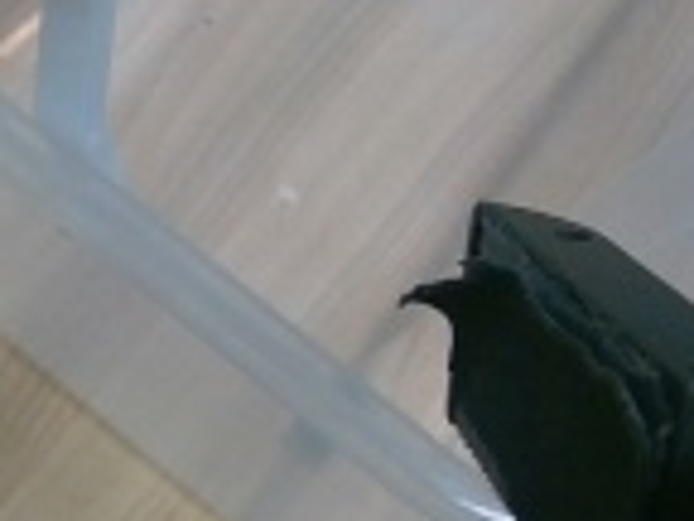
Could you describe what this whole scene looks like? A see-through plastic container sits on a pale surface with a wood-grain pattern. A dark, rough-edged object with a small hooked point reaches in from the lower right. The rest of the view is mostly bare, apart from a tiny pale speck.
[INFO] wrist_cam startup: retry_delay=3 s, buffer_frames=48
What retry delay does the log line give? The log line gives a retry delay of 3 s.
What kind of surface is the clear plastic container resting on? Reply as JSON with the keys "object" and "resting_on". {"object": "clear plastic container", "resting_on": "light wood-grain surface"}
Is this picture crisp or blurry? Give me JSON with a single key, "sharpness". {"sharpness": "blurry"}
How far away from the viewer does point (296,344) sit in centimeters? It's roughly 13.7 centimetres from the lens.
